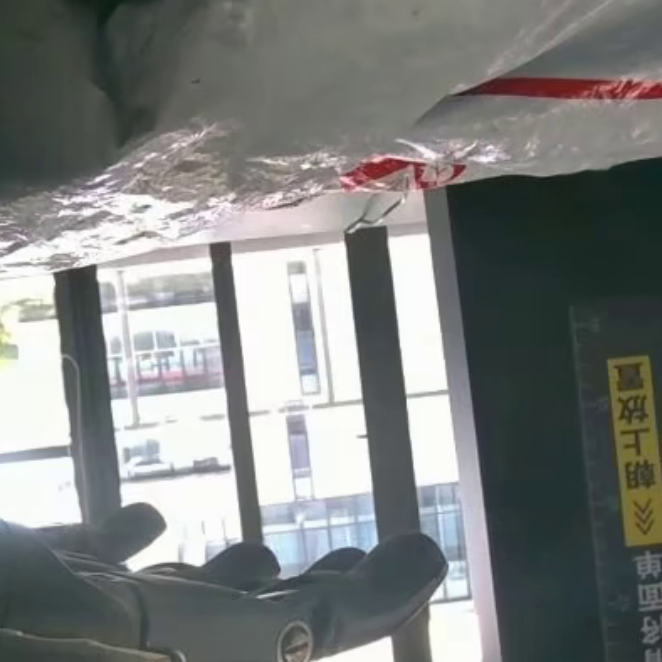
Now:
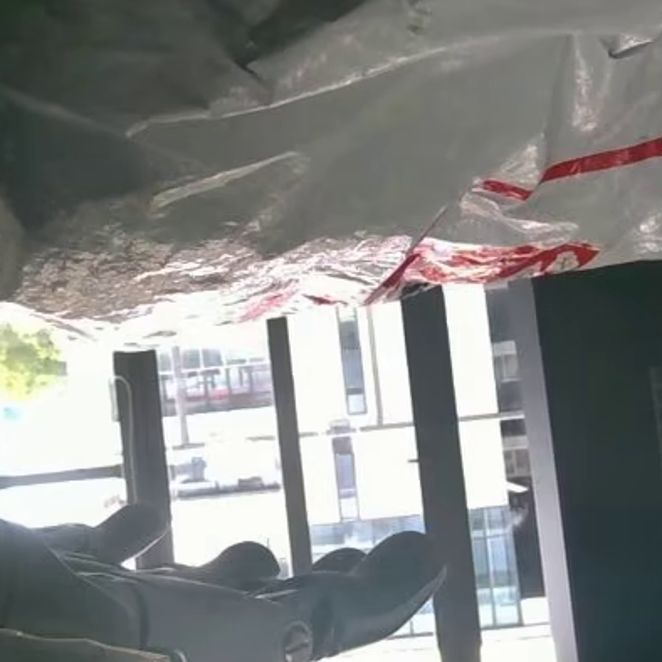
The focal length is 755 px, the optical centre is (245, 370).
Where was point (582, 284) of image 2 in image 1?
[499, 224]
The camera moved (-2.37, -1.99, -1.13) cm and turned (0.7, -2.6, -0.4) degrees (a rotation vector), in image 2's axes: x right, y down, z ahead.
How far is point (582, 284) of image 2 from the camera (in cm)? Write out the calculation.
In image 1: (499, 224)
Lens distortion: small
Corrected for the turn = (499, 224) rotated by (-0.7, 2.6, 0.4) degrees = (538, 233)
Disparity in y = 233 - 284 = -51 px
Pixels from centre = 233 - 370 = -137 px
Depth = (focal length × move down - pixels from centre × move ahead) / disparity = (755 × (-1.99) - (-137) × (-1.13)) / (-51) = (-1502.45 - 154.81) / (-51) = -1657.26 / (-51) = 32.5 cm
